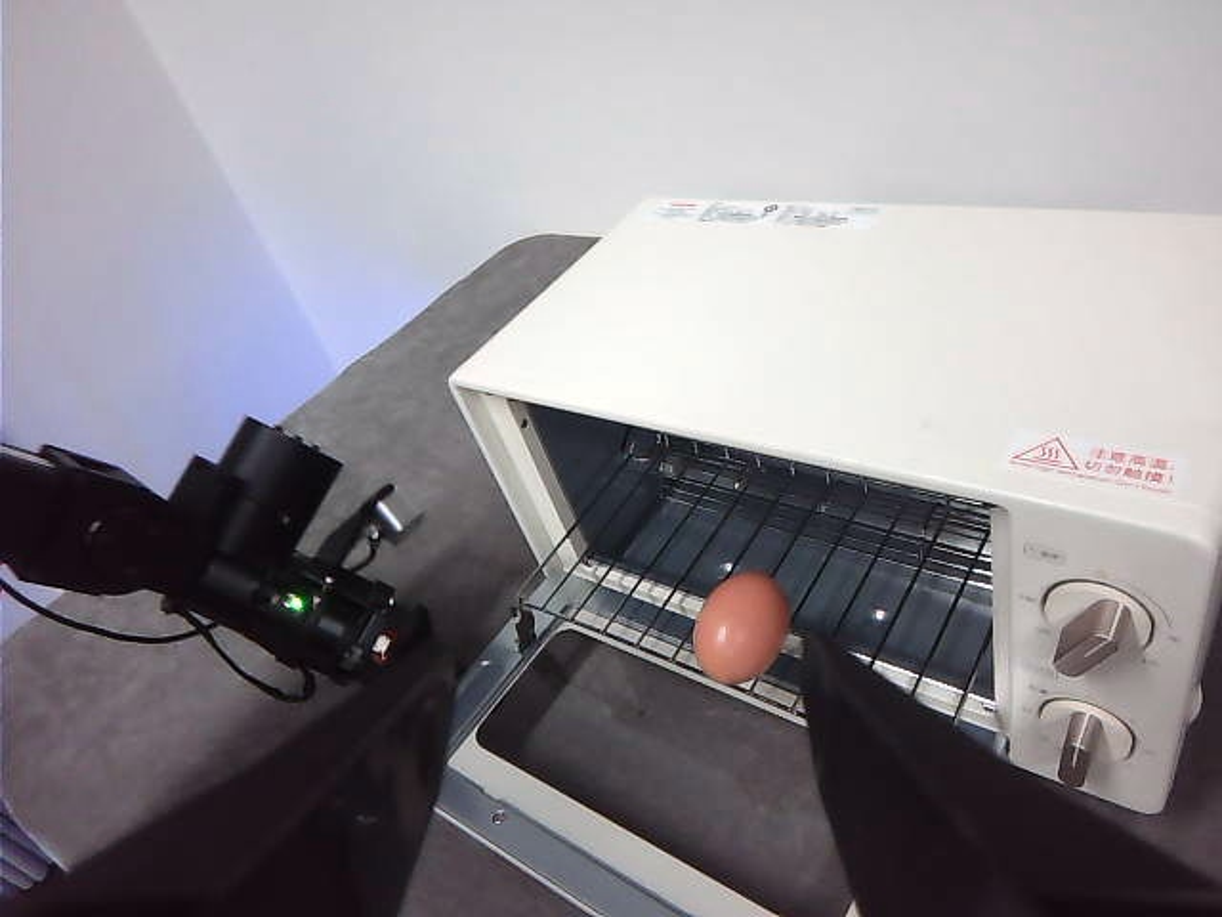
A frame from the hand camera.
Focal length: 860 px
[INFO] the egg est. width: 45mm
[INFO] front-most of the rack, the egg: the egg
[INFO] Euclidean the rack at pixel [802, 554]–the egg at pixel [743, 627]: 119mm
